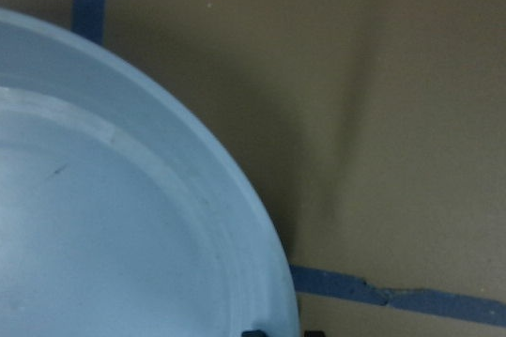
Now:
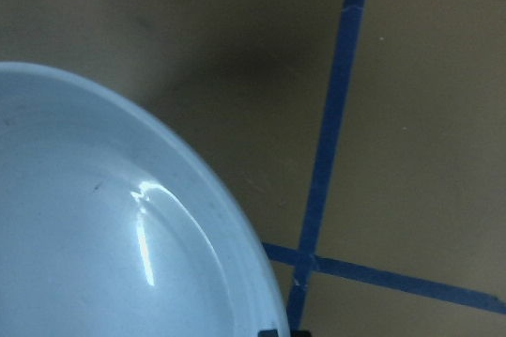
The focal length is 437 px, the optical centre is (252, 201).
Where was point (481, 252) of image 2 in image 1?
[339, 213]
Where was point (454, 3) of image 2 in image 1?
out of view
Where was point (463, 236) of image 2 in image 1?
[312, 187]
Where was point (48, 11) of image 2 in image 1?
out of view
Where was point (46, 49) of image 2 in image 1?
out of view
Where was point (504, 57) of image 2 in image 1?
out of view
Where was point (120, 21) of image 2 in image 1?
out of view
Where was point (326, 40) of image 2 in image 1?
out of view
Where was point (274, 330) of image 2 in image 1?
on the gripper
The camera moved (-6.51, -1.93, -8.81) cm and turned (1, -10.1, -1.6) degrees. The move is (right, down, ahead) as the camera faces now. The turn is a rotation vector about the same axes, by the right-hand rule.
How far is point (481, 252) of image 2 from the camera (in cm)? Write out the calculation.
Match in image 1: (339, 213)
Lens distortion: small
With the camera's turn undone = (339, 213) rotated by (-1, 10.1, 1.6) degrees = (422, 225)
Shift in x = 422 - 481 = -59 px
Pixels from centre = 422 - 252 = 170 px
Depth = (focal length * move right - pixels from centre * move ahead) / shift = (437 * (-6.51) - 170 * (-8.81)) / (-59) = (-2844.87 - (-1497.7)) / (-59) = -1347.17 / (-59) = 22.8 cm
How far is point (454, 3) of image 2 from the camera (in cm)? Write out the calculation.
Match in image 1: out of view, so can't triangulate
Depth by eye ≈ 20.2 cm
